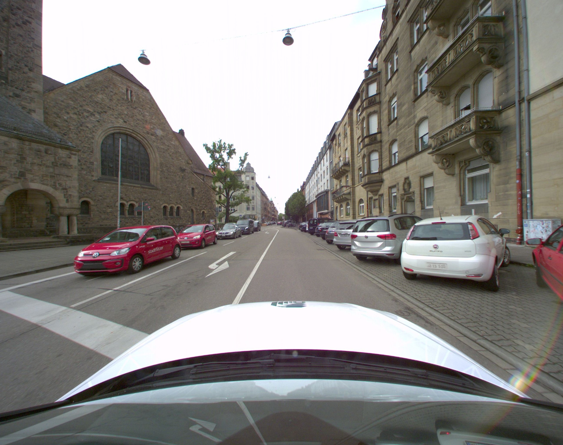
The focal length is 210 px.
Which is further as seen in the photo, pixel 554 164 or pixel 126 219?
pixel 126 219

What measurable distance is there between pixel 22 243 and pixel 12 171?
13.9 ft

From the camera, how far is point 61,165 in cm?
1430

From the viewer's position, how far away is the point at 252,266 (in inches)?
290

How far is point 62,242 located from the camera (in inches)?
531

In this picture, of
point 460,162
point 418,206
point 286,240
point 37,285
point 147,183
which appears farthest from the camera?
point 147,183

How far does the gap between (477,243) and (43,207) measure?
2698cm

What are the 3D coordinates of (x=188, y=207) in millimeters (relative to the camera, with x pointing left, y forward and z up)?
(14889, 32254, 2105)

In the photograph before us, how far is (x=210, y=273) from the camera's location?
644 centimetres

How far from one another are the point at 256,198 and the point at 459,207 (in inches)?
2714

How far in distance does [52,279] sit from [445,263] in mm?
10489

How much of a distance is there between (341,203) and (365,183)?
452 inches

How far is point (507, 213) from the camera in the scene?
8498 mm

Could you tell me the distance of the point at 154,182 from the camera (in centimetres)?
2782

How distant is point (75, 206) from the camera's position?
15.0 metres

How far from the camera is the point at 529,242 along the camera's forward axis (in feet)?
12.5

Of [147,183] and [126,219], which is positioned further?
[147,183]

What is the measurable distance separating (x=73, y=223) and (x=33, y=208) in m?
5.44

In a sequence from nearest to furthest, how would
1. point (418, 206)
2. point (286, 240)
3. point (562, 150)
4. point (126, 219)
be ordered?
point (562, 150) → point (418, 206) → point (286, 240) → point (126, 219)

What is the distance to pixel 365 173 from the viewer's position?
2103 cm

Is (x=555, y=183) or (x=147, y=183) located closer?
(x=555, y=183)

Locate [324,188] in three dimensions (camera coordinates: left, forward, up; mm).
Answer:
(-8817, 47787, 7262)

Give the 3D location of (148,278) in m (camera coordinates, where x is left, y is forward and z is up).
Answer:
(3.83, 5.91, -1.59)
